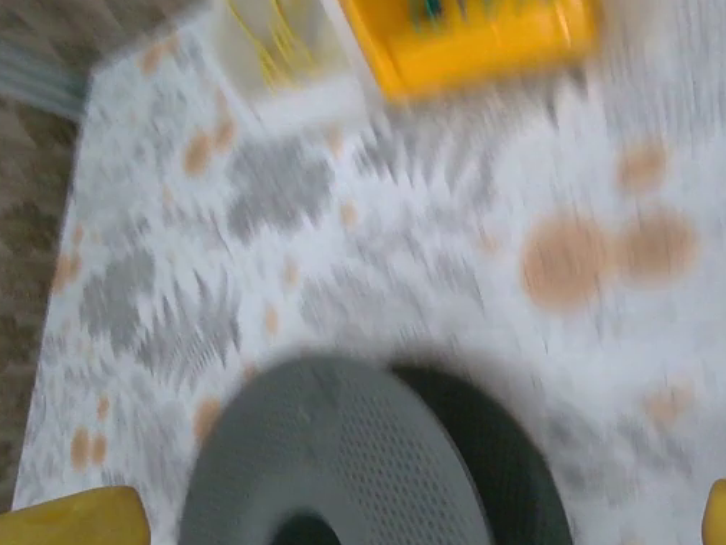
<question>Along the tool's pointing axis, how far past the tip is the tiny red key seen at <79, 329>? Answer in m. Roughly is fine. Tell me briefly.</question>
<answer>I can't find the tiny red key in this picture.</answer>
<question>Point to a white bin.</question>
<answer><279, 39></answer>
